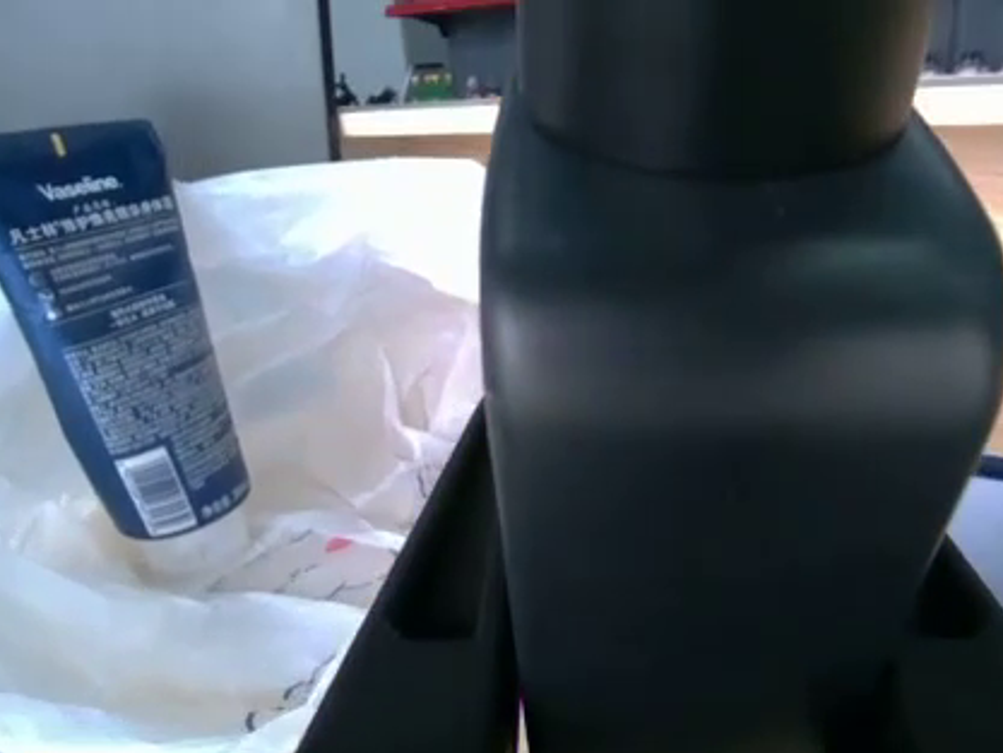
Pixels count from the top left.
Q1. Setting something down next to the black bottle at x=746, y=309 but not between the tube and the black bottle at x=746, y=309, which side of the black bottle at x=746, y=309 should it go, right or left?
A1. right

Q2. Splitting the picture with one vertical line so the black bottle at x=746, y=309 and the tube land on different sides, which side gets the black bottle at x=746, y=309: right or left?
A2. right

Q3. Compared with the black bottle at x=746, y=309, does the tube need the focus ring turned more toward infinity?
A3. yes

